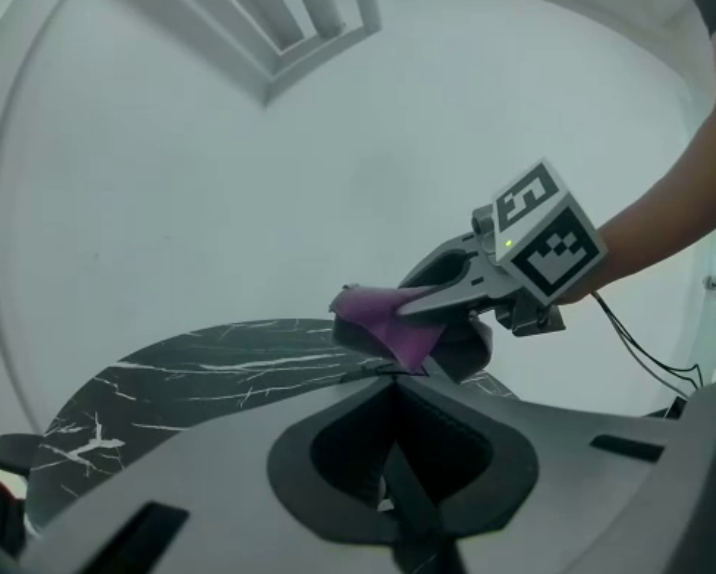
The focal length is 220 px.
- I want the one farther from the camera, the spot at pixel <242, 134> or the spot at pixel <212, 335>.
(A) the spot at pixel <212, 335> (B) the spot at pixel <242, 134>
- (B)
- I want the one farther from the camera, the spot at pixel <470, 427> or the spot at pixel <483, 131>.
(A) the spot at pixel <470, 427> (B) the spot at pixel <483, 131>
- (B)
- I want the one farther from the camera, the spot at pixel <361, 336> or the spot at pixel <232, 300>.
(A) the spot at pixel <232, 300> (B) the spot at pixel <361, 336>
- (A)
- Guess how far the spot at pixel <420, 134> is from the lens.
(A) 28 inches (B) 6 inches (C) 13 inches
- (A)
